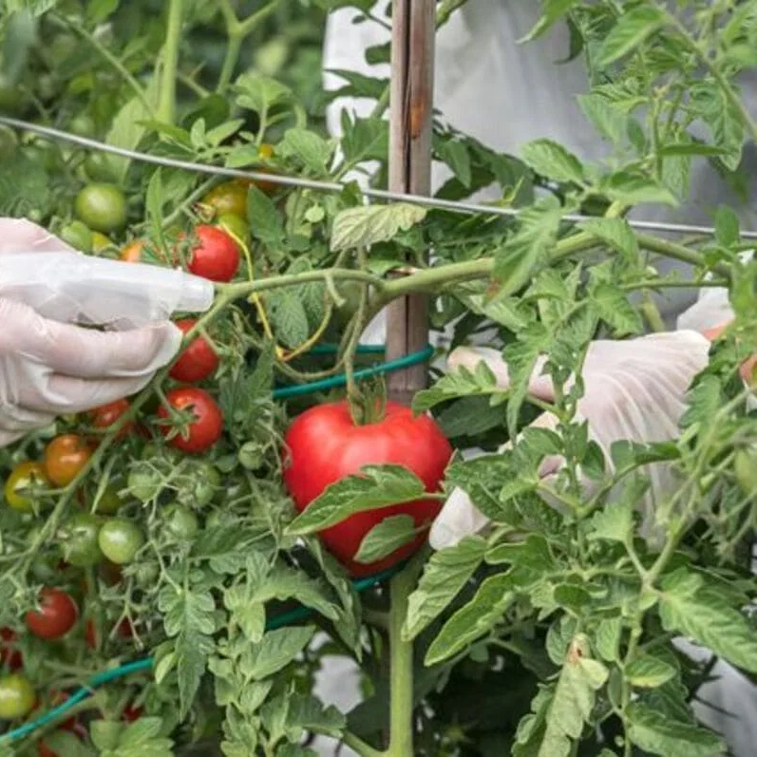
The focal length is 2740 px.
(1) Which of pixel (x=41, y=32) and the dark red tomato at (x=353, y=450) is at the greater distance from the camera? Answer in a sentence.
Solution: From the camera's viewpoint, the farther of pixel (x=41, y=32) and the dark red tomato at (x=353, y=450) is pixel (x=41, y=32).
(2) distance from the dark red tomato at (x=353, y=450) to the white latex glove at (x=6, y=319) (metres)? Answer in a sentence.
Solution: From the dark red tomato at (x=353, y=450) to the white latex glove at (x=6, y=319) it is 0.16 m.
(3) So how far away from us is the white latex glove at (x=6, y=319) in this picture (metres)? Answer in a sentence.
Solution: By my estimate, the white latex glove at (x=6, y=319) is 1.20 m from the camera.
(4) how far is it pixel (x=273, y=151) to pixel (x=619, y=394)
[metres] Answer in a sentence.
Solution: Going straight from pixel (x=273, y=151) to pixel (x=619, y=394) covers 0.23 m.
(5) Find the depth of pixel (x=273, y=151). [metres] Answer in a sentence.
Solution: From where the picture was taken, pixel (x=273, y=151) is about 1.32 m away.
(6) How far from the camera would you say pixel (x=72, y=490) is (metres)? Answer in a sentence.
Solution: Pixel (x=72, y=490) lies at roughly 1.26 m from the camera.
